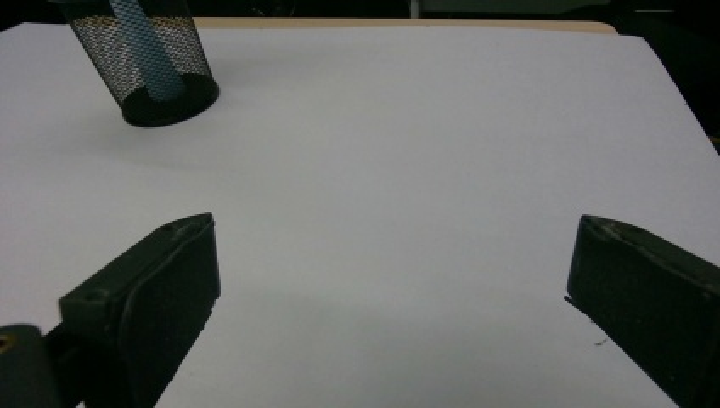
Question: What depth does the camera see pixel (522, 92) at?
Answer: 28.5 cm or so.

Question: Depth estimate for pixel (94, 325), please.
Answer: Close to 5.4 cm.

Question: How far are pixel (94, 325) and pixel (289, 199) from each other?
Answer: My estimate is 17.0 cm.

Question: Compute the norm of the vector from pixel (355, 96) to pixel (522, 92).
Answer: Around 13.0 cm, point to point.

